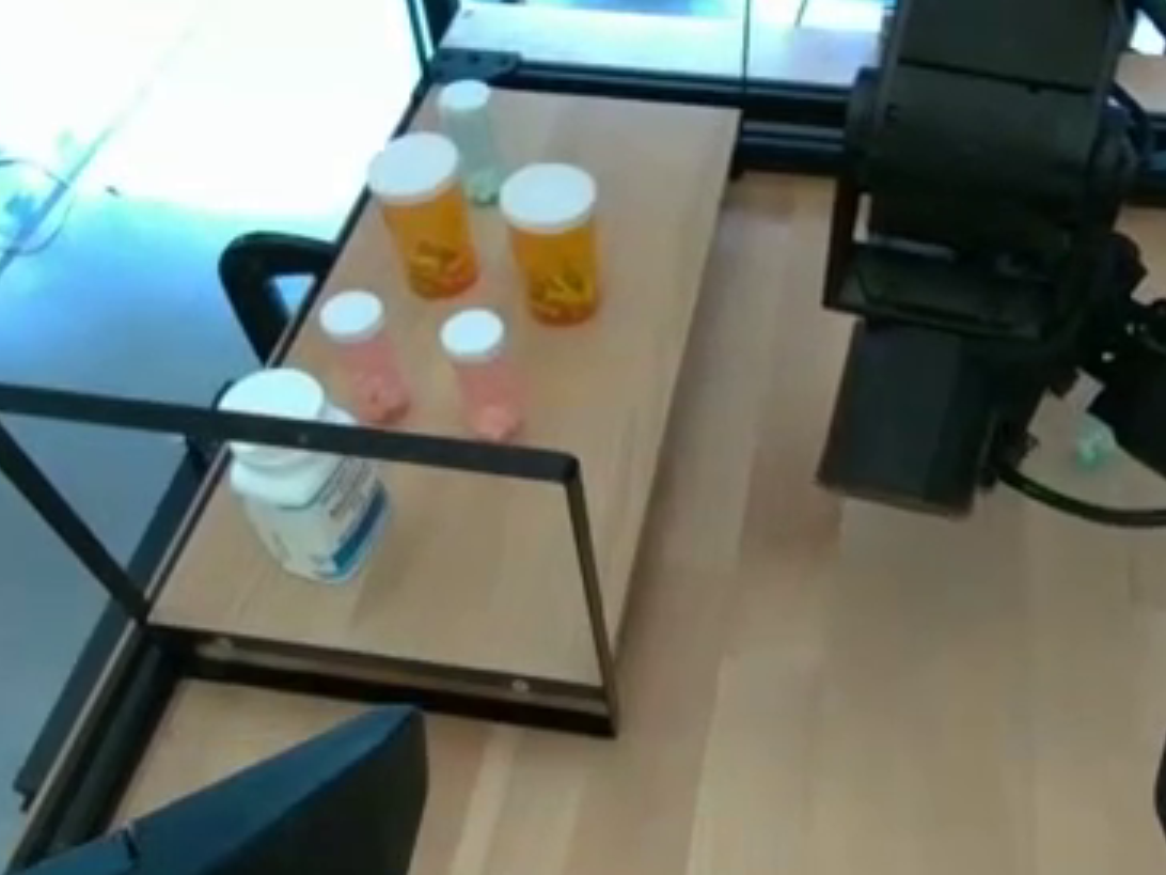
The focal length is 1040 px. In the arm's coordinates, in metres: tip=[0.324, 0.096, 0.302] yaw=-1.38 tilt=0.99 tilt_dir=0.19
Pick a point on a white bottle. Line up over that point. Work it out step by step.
White bottle: at (309, 479)
Where the gripper would land: below the image
Offset right in the image ≈ -0.161 m
Offset up in the image ≈ 0.217 m
Image right, in the arm's axes = (cos(yaw), sin(yaw)) = (cos(-1.38), sin(-1.38)) = (0.190, -0.982)
Image up, in the arm's axes = (-sin(yaw), cos(yaw)) = (0.982, 0.190)
Move = offset right × image right + offset up × image up = -0.161 × (0.190, -0.982) + 0.217 × (0.982, 0.190) = (0.183, 0.199) m
Goal = tip + move = (0.324, 0.096) + (0.183, 0.199) = (0.507, 0.295) m
Distance to move = √(0.183² + 0.199²) = 0.270 m
Lined up before moving (within 0.02 m)? 0.270 ≥ 0.02, so no
